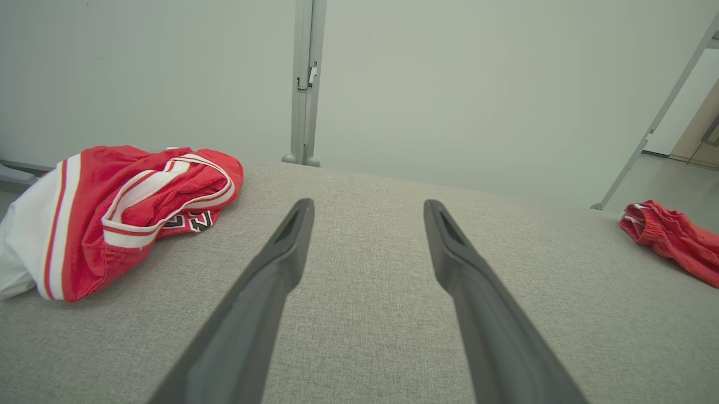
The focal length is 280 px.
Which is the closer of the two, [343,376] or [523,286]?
[343,376]

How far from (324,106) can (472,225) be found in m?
0.493

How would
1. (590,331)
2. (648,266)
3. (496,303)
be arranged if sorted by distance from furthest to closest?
(648,266) → (590,331) → (496,303)

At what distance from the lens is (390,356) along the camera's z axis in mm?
201

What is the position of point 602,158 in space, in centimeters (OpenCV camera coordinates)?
(70.2, -10.2, 76.7)

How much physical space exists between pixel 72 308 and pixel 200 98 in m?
0.612

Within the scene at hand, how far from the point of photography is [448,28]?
612 mm

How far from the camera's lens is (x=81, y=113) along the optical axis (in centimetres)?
69.0

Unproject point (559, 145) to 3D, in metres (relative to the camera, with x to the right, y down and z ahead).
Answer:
(0.558, -0.136, 0.749)

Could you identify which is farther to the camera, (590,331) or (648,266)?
(648,266)

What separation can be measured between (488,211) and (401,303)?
0.240 meters

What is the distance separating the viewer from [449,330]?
0.729ft

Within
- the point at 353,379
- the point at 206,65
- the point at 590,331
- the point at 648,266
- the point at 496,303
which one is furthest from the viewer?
the point at 206,65

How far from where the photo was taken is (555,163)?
2.550 ft

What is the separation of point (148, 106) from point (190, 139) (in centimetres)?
12.4

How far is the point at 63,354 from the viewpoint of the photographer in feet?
0.555

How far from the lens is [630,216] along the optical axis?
442 millimetres

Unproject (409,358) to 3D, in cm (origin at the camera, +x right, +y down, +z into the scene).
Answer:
(3.8, 12.2, 20.1)

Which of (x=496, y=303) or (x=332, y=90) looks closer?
(x=496, y=303)

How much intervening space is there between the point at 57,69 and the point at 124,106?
17.6 cm

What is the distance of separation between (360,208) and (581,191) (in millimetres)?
826

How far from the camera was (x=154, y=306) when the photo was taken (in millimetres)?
204

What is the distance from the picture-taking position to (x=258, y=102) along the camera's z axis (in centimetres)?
68.4
